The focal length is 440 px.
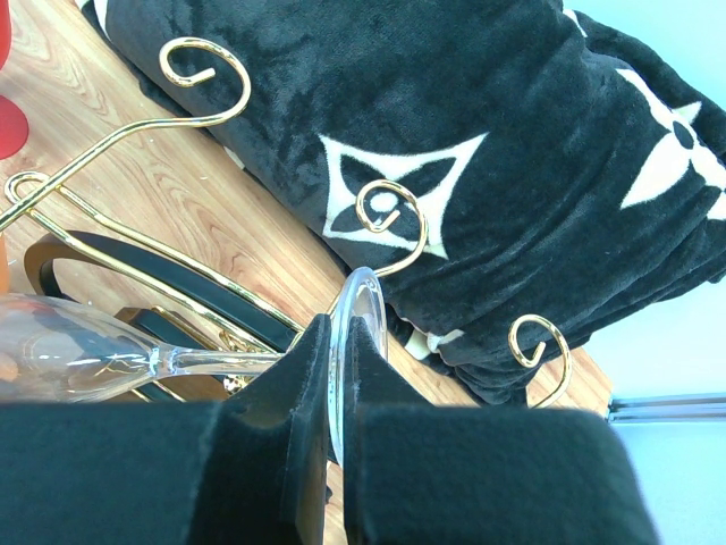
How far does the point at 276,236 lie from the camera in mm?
508

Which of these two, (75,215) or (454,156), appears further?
(75,215)

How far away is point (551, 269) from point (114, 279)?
1.285ft

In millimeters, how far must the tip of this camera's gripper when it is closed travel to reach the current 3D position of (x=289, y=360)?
48

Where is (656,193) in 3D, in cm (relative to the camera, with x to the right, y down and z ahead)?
(24.3, -6.2, 35.8)

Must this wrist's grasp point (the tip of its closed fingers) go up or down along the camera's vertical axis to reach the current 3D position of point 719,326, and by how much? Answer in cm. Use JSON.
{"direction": "down", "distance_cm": 5.7}

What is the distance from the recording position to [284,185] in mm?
426

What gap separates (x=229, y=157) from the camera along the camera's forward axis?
50.8 cm

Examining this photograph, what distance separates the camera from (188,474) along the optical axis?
3.1cm

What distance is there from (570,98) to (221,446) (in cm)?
38.0

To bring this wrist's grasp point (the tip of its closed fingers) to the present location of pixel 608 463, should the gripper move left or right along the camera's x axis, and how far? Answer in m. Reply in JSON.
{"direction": "right", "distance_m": 0.024}

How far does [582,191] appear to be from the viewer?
346mm

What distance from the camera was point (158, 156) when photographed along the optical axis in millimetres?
464

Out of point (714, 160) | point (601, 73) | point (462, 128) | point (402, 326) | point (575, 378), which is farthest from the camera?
point (575, 378)

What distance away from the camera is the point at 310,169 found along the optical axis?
39.0 centimetres

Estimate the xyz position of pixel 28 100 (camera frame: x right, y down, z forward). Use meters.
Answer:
(-0.313, -0.160, 0.414)

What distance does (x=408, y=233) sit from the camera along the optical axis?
1.266ft

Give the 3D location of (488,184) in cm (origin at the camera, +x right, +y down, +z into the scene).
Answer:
(10.1, -6.7, 34.6)

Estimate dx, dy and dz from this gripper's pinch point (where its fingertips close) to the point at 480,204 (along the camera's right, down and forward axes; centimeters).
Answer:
(10.3, -7.1, 20.5)

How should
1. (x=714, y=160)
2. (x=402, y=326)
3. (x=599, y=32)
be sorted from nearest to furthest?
(x=714, y=160), (x=599, y=32), (x=402, y=326)

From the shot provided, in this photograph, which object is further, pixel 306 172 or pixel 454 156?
pixel 306 172

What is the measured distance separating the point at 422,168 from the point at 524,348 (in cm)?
19.8

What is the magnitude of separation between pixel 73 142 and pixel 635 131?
1.660 feet

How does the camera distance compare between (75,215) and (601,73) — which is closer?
(601,73)

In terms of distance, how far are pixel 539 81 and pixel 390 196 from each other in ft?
0.474

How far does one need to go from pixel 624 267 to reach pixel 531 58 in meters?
0.187

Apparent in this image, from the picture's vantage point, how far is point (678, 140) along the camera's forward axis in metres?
0.374
